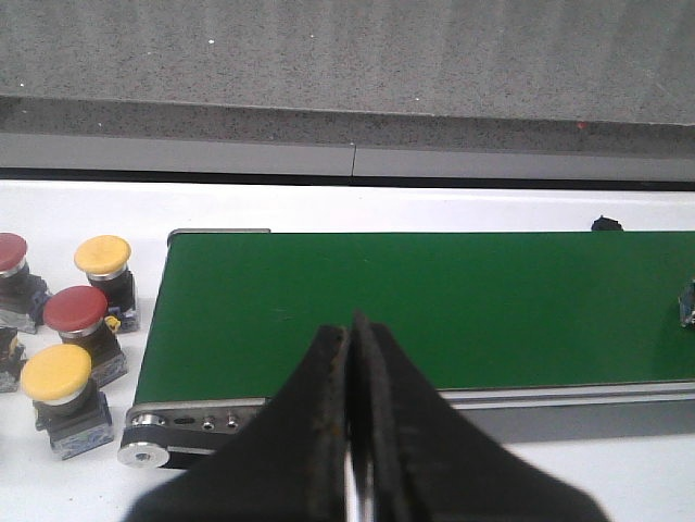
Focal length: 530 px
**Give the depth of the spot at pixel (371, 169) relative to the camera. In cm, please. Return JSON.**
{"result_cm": 59.6}

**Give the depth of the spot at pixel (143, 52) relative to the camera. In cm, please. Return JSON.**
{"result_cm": 58.9}

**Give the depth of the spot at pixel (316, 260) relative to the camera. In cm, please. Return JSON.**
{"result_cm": 40.9}

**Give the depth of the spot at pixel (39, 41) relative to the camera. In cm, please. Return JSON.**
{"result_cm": 58.6}

